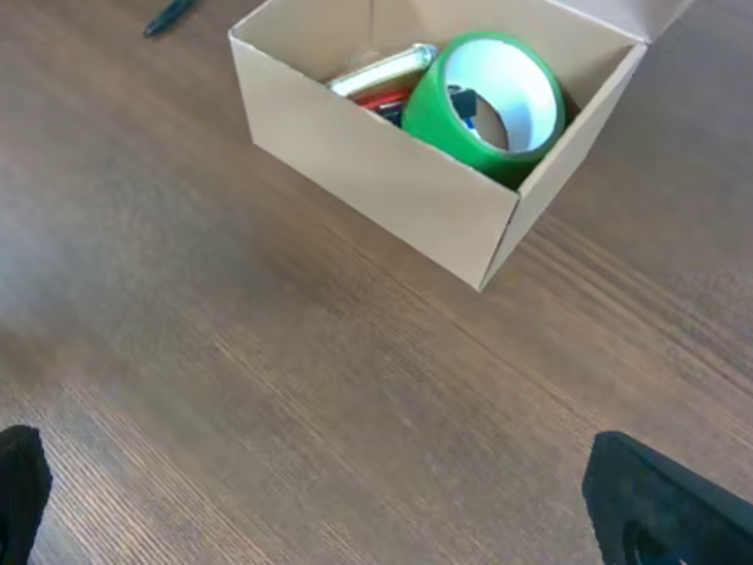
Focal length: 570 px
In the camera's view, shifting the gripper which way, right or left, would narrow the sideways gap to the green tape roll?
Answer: right
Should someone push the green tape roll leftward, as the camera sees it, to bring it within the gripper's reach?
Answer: yes
